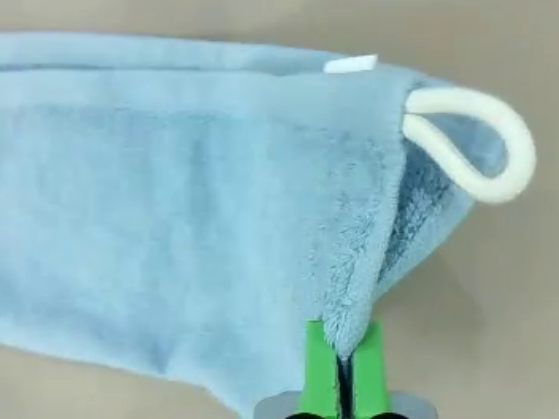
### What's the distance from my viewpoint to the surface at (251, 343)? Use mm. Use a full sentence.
The surface at (251, 343) has a depth from the camera of 304 mm.

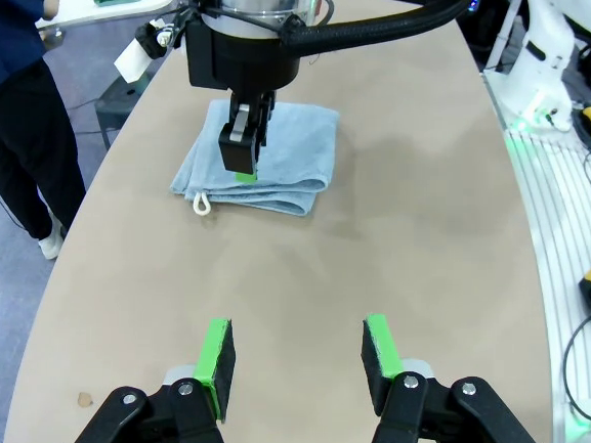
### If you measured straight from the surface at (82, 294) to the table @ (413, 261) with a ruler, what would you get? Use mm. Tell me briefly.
Straight-line distance, the surface at (82, 294) to the table @ (413, 261): 382 mm.

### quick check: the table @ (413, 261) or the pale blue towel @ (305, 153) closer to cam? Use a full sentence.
Of the table @ (413, 261) and the pale blue towel @ (305, 153), the lower depth value goes to the table.

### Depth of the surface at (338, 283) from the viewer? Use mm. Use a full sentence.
The range from the camera to the surface at (338, 283) is 388 mm.

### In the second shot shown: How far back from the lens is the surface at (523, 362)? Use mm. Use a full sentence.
From the lens, the surface at (523, 362) is about 332 mm away.

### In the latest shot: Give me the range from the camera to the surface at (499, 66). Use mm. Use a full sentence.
Looking through the camera, the surface at (499, 66) is about 1830 mm away.

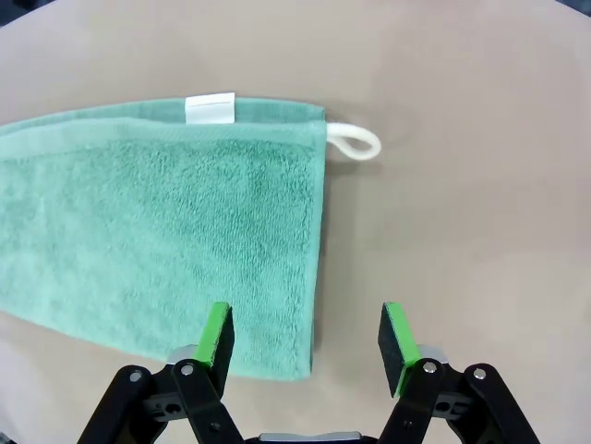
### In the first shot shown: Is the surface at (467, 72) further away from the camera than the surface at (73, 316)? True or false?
false

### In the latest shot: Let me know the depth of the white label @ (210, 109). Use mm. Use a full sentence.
The distance between the lens and the white label @ (210, 109) is 190 mm.

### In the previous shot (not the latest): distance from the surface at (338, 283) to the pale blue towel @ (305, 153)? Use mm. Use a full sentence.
The segment joining the surface at (338, 283) and the pale blue towel @ (305, 153) has a length of 179 mm.

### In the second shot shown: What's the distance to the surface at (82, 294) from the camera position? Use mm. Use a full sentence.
From where the picture was taken, the surface at (82, 294) is about 376 mm away.

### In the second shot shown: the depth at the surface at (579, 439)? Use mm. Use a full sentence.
Looking through the camera, the surface at (579, 439) is about 371 mm away.

